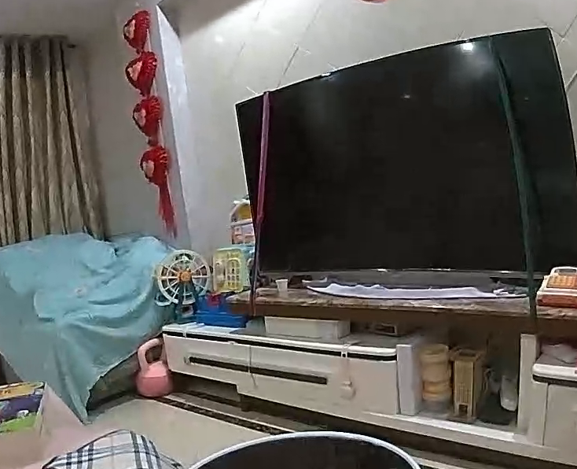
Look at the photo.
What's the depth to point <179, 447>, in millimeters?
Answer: 1525
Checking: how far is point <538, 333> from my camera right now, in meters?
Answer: 1.110
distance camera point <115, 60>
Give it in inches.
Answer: 110.2
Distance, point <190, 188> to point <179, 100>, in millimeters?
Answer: 470
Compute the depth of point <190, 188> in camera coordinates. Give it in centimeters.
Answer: 235.5
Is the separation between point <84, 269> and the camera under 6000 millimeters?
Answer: yep
